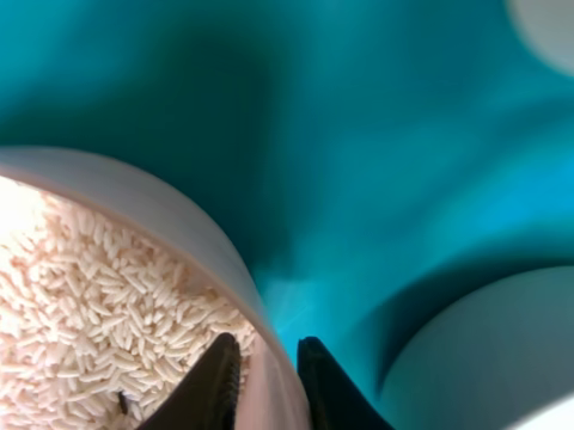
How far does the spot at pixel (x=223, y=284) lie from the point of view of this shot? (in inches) approx. 3.2 in
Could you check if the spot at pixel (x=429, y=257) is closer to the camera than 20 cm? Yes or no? yes
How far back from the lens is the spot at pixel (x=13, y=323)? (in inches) approx. 3.6 in
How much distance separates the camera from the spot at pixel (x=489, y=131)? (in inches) approx. 3.8 in
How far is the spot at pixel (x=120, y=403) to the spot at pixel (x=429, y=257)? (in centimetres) approx. 9.3 cm
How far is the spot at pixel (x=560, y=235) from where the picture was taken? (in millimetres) approx. 110 mm
